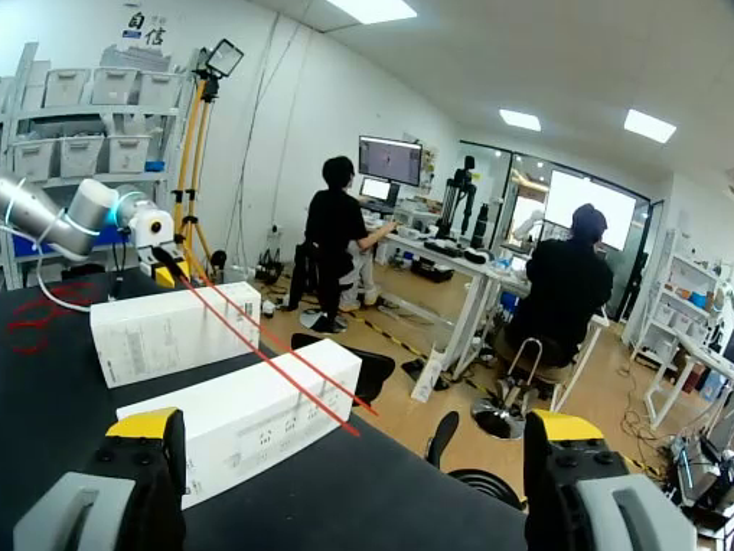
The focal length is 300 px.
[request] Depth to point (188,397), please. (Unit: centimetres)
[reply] 23.1 centimetres
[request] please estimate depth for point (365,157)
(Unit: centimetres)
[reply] 256.1 centimetres
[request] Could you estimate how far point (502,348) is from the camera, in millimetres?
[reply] 1378 millimetres
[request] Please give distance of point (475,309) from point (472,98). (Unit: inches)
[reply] 135.8 inches
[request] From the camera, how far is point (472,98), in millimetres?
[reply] 3675 millimetres
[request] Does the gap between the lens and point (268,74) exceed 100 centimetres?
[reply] yes
